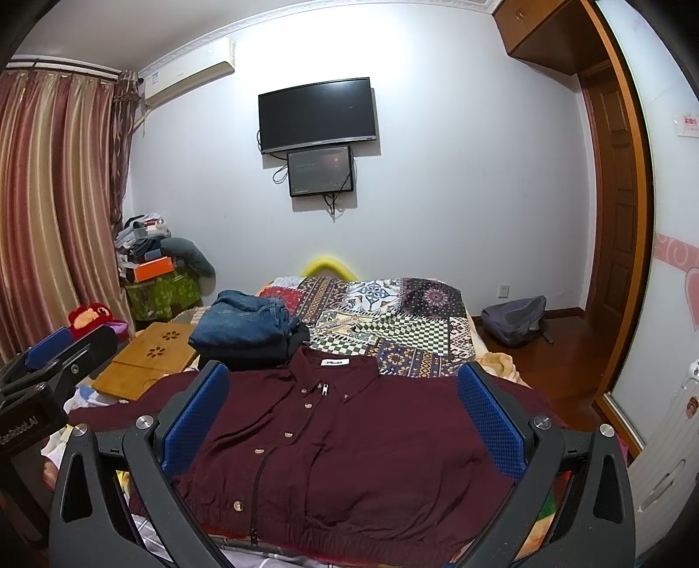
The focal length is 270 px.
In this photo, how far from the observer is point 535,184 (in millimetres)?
1392

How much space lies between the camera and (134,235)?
1.48 meters

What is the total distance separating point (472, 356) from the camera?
1.964ft

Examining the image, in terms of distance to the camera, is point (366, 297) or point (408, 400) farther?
point (366, 297)

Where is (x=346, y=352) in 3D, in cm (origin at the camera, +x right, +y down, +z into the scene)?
(1.2, 14.8, 62.7)

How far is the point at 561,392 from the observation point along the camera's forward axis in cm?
96.9

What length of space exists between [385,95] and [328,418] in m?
1.72

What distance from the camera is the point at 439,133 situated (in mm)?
1385

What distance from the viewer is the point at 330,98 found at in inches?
52.30

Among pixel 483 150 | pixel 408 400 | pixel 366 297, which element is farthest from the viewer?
pixel 483 150

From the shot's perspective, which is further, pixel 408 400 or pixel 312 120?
pixel 312 120

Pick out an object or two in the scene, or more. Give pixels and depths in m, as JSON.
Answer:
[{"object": "grey bag", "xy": [516, 318], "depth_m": 1.393}]

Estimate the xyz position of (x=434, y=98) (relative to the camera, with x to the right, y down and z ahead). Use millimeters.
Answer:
(586, -1204, 1306)

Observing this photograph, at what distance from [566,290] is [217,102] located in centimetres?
301.2

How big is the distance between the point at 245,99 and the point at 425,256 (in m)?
1.63

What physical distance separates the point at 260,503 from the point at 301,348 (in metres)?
0.39

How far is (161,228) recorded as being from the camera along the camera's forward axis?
1549 millimetres

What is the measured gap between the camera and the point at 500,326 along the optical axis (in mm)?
1416
